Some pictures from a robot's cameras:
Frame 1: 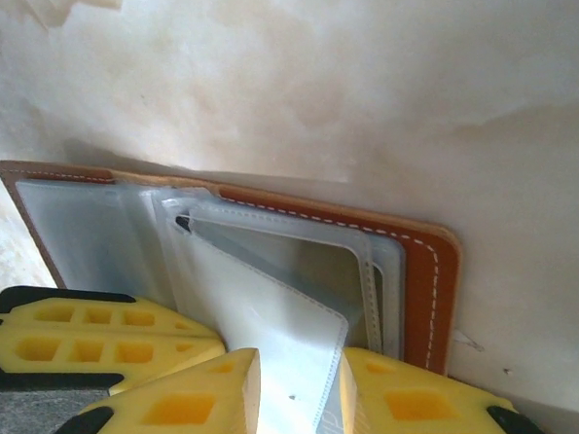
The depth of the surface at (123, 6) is 8.9 cm.
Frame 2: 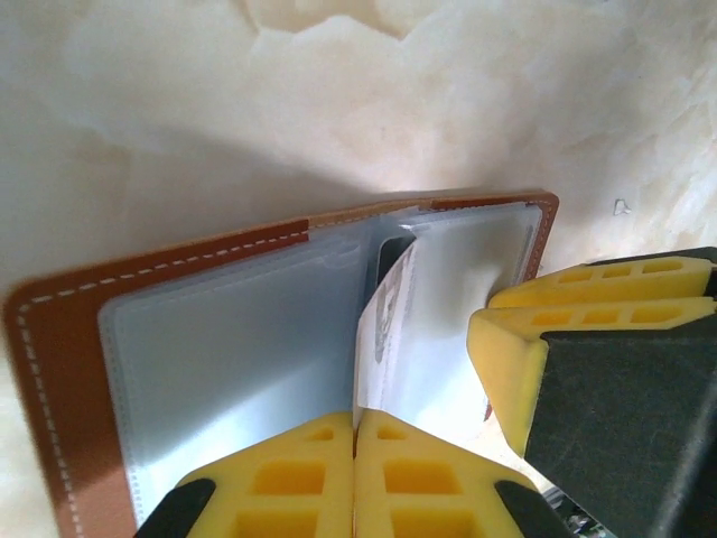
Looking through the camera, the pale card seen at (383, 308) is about 11.9 cm away.
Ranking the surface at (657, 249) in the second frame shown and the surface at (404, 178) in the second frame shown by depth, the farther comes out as the surface at (657, 249) in the second frame shown.
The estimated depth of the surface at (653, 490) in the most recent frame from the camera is 9.6 cm.
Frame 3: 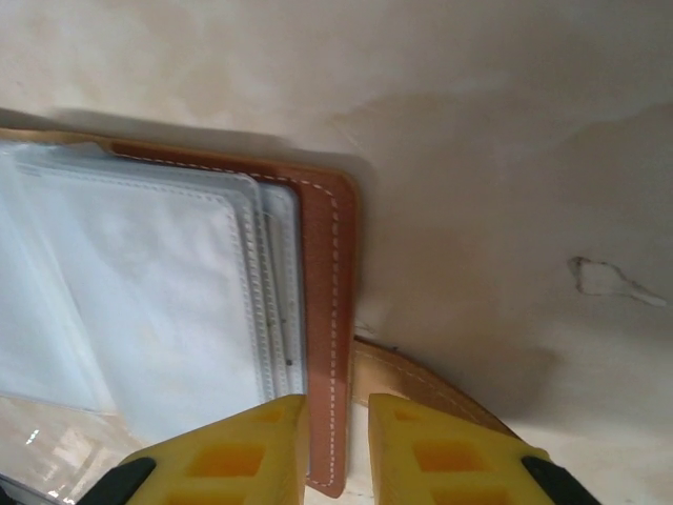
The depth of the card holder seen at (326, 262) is 8.4 cm.
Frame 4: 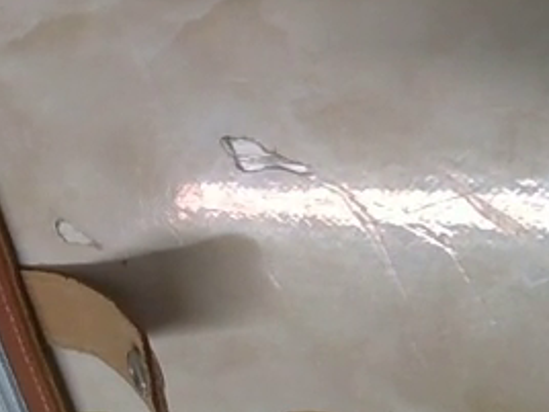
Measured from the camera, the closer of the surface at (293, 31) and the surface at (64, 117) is the surface at (293, 31).
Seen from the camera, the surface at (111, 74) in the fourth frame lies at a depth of 15.5 cm.
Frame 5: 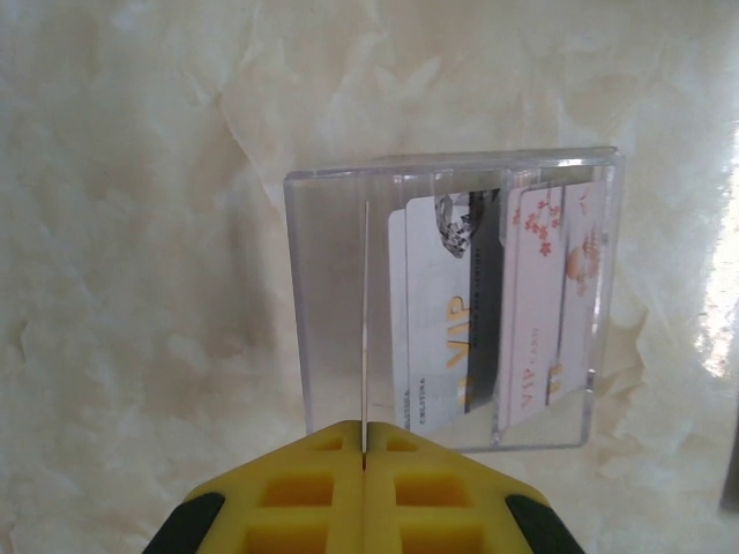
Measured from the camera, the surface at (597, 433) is 21.1 cm away.
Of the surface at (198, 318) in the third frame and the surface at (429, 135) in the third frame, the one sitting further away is the surface at (198, 318) in the third frame.
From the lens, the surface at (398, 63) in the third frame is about 6.6 cm away.
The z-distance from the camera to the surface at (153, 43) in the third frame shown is 7.9 cm.
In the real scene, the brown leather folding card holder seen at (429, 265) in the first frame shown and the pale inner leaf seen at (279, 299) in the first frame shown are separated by 4.2 cm, point to point.
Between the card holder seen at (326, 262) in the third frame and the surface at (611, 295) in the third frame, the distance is 5.2 cm.
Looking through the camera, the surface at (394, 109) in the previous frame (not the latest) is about 13.7 cm away.
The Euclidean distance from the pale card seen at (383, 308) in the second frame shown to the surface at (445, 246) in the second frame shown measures 2.8 cm.
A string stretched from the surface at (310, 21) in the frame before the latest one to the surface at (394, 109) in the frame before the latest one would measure 2.0 cm.
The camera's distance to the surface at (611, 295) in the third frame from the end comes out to 7.2 cm.
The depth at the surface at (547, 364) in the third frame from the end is 8.4 cm.
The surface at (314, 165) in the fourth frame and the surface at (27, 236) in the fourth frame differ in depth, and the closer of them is the surface at (314, 165) in the fourth frame.
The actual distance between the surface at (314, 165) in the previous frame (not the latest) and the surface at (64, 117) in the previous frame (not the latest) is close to 5.5 cm.
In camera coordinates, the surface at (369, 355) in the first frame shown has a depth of 8.3 cm.
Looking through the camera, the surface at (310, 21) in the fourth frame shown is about 13.5 cm away.
